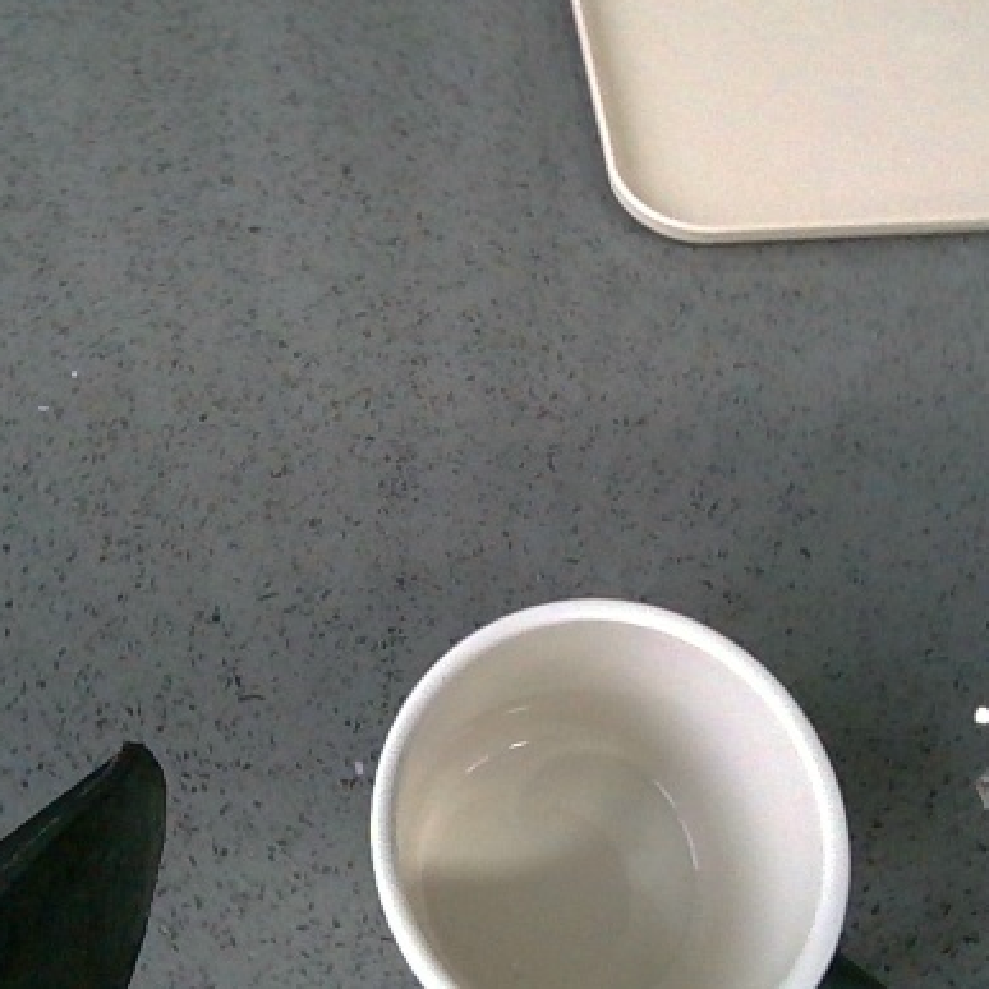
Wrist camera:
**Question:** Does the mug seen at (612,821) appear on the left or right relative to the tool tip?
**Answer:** Going by the photo, right.

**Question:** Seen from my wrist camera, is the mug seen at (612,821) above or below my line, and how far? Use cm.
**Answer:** Moving 12.6 centimeters down aligns it.

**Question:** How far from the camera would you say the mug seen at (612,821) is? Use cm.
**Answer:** It's roughly 27.4 centimeters from the lens.

